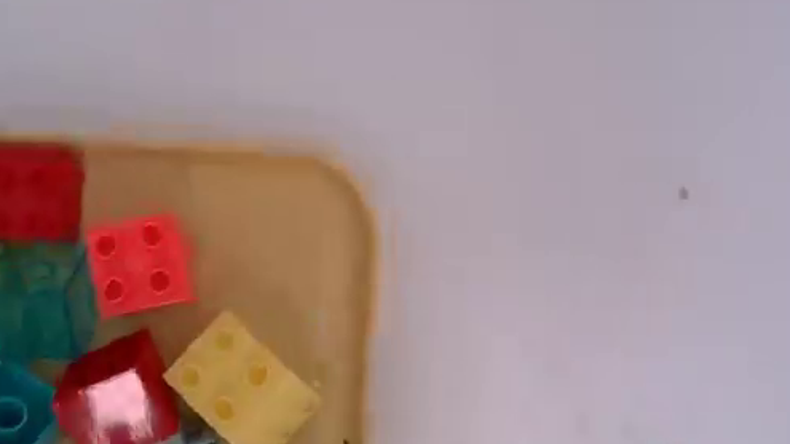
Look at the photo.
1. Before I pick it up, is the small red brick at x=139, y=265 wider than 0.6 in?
yes
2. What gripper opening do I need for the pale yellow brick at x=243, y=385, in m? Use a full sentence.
For the pale yellow brick at x=243, y=385, the width is 0.033 m.
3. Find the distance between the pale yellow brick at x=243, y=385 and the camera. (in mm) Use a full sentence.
From where the picture was taken, the pale yellow brick at x=243, y=385 is about 215 mm away.
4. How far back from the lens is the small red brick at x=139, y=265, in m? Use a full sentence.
From the lens, the small red brick at x=139, y=265 is about 0.220 m away.
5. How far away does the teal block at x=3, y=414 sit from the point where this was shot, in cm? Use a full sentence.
The distance between the lens and the teal block at x=3, y=414 is 21.3 cm.
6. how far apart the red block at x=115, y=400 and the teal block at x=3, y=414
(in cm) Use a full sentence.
Measured point to point, the red block at x=115, y=400 and the teal block at x=3, y=414 are 4.1 cm apart.
